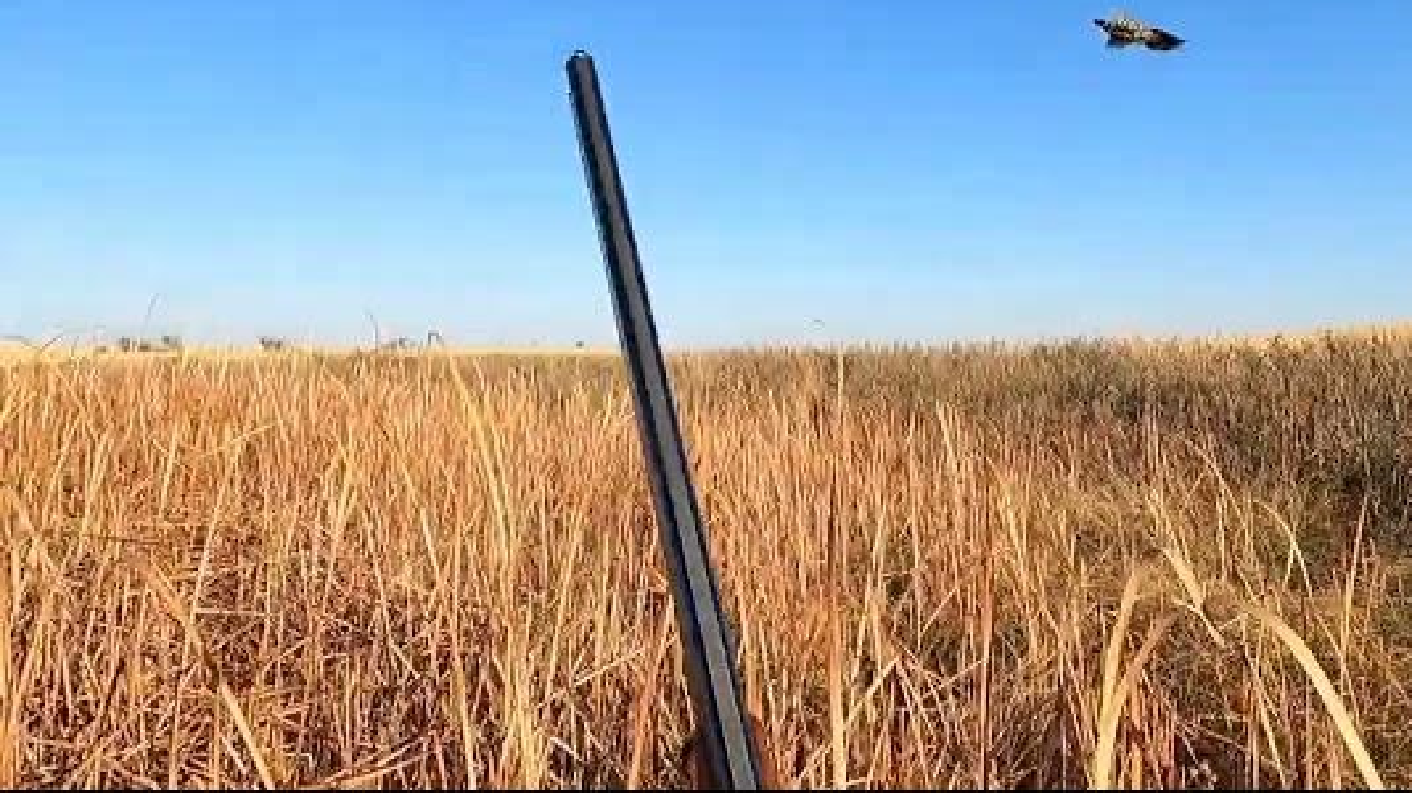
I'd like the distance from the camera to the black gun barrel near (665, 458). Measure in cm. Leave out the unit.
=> 90.7
